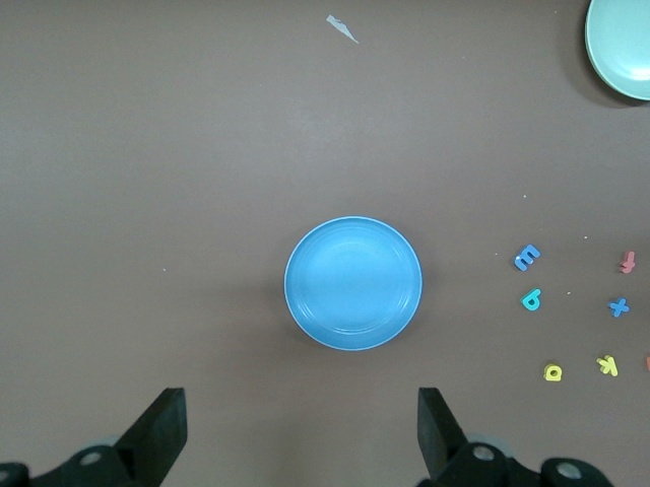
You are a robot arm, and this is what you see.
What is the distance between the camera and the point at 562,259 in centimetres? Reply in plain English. 58.5 cm from the camera.
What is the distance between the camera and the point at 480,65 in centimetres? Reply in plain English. 54.6 cm from the camera.
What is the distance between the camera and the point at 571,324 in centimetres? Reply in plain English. 60.0 cm from the camera.
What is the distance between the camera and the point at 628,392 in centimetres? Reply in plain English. 61.6 cm from the camera.
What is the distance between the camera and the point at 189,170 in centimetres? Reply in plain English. 56.5 cm from the camera.
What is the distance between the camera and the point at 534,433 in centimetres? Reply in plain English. 62.4 cm from the camera.
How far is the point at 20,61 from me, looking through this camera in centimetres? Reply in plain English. Approximately 54.3 cm.
